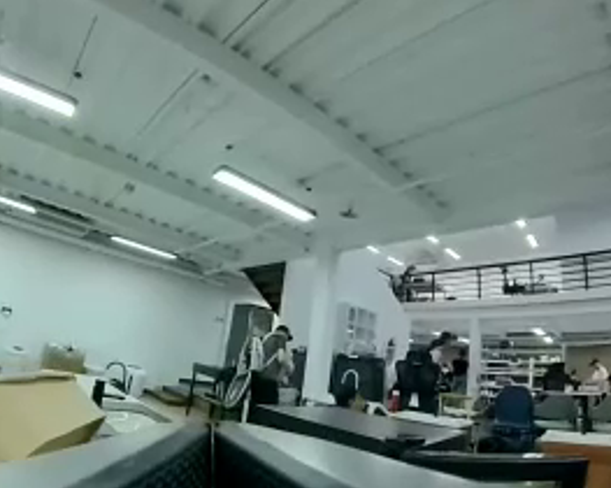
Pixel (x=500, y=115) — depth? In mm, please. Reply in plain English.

From the lens, pixel (x=500, y=115) is about 2483 millimeters away.

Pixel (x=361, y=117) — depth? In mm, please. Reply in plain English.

From the lens, pixel (x=361, y=117) is about 2690 millimeters away.

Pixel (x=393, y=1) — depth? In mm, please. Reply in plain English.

From the lens, pixel (x=393, y=1) is about 1701 millimeters away.

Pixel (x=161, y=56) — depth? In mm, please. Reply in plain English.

From the lens, pixel (x=161, y=56) is about 2104 millimeters away.

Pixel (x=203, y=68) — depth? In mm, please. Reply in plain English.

From the lens, pixel (x=203, y=68) is about 1986 millimeters away.

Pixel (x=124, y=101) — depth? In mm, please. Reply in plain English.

From the lens, pixel (x=124, y=101) is about 2549 millimeters away.

